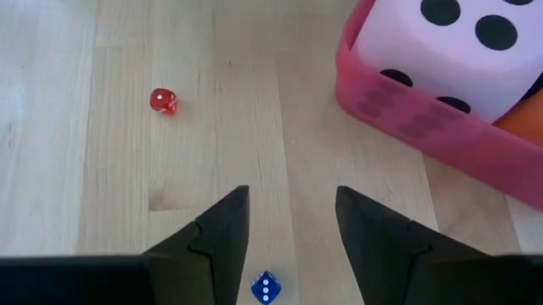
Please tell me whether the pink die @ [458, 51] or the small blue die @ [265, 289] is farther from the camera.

The small blue die.

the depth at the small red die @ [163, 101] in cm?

~19.0 cm.

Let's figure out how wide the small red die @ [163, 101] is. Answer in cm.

~1.8 cm.

